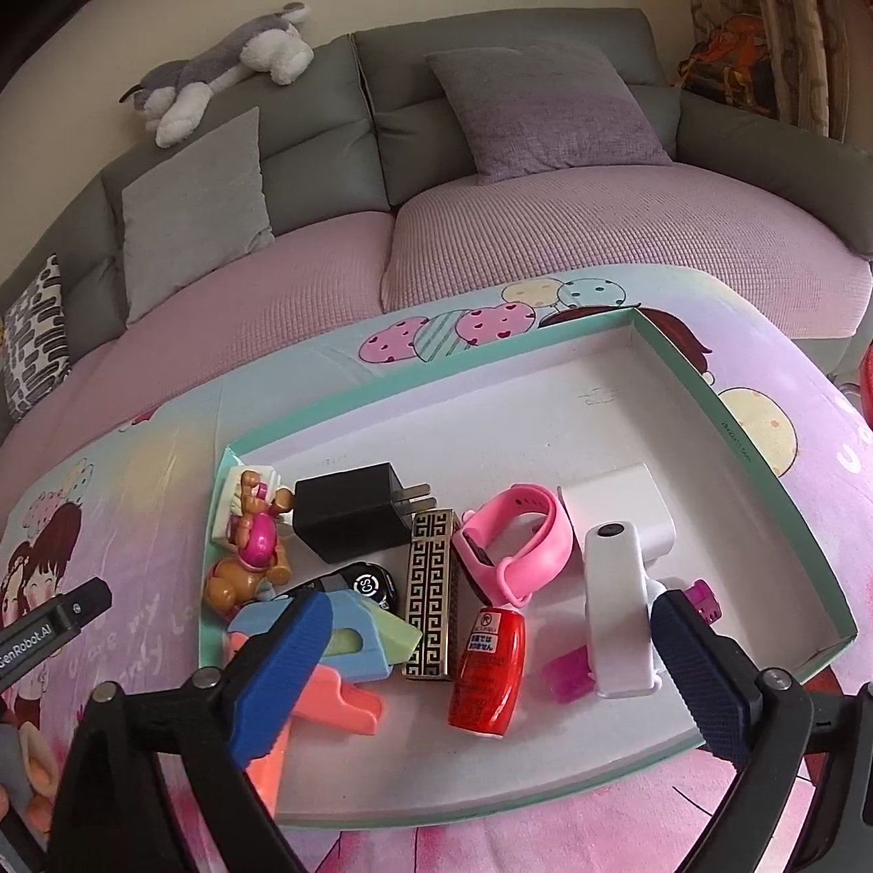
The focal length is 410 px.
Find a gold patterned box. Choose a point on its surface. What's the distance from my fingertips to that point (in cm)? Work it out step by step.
Where the fingertips would meet: pixel (491, 588), depth ≈ 12.9 cm
Gold patterned box: pixel (430, 595), depth ≈ 17.3 cm
Forward = object depth - fingertip depth = 17.3 - 12.9 = 4.4 cm
Right of the fingertips ≈ -2.6 cm
Down from the fingertips ≈ 1.6 cm
Straight-line distance = sqrt(forward^2 + right^2 + down^2) = sqrt(4.4^2 + (-2.6)^2 + 1.6^2) = 5.4 cm
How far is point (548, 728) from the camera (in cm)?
14.5
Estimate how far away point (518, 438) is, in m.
0.233
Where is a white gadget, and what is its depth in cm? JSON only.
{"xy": [618, 605], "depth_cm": 11.6}
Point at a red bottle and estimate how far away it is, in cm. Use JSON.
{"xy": [487, 672], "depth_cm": 14.5}
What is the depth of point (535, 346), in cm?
24.9
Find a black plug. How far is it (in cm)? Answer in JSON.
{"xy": [353, 511], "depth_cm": 17.9}
